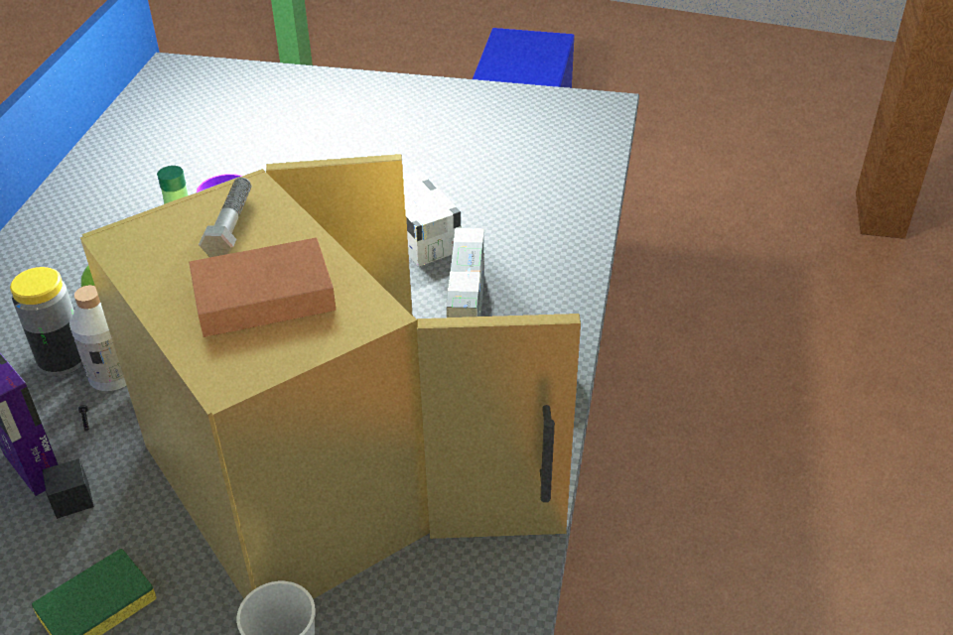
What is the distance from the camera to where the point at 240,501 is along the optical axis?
39.76 inches

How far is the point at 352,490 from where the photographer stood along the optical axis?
1102 millimetres

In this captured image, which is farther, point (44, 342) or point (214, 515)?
point (44, 342)

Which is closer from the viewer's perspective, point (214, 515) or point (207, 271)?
point (207, 271)

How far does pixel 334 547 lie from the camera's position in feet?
3.726

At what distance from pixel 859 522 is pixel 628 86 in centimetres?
168.4

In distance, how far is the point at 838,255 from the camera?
267.4 centimetres

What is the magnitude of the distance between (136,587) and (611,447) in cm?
123.3

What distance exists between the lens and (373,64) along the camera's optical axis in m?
3.432

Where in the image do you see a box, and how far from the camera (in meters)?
(429, 220), 1.556 meters

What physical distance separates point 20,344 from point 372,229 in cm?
55.2

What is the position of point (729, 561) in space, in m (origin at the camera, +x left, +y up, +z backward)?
(-0.465, -0.449, -1.995)

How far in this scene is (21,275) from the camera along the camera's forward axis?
1366 millimetres

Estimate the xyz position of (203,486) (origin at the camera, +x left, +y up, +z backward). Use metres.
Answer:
(0.277, -0.172, -1.098)

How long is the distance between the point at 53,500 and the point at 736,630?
118.9 centimetres

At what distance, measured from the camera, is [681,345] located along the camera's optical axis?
2.434 metres

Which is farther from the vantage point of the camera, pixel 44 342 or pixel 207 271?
pixel 44 342

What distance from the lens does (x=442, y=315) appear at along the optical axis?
1.512 metres
